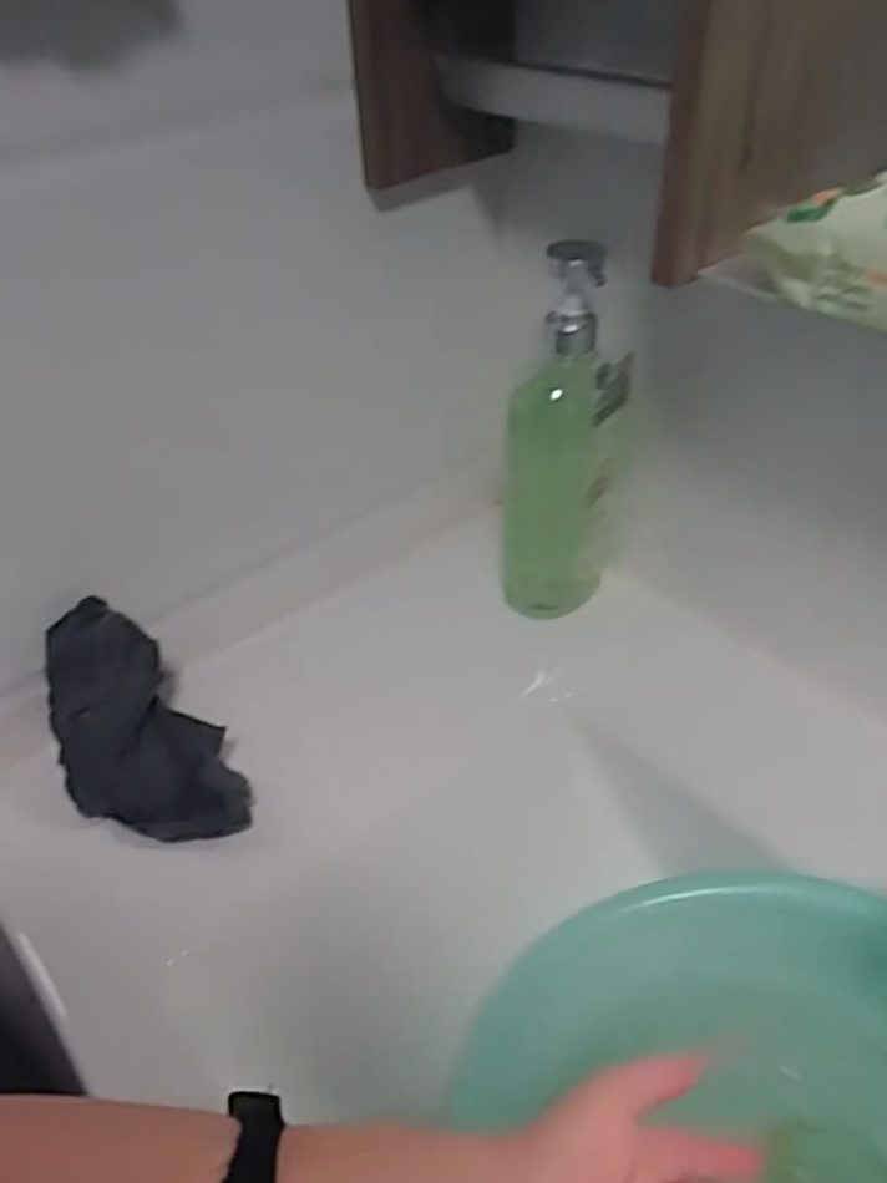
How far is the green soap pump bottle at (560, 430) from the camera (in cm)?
67.5
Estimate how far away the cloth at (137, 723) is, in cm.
58.0
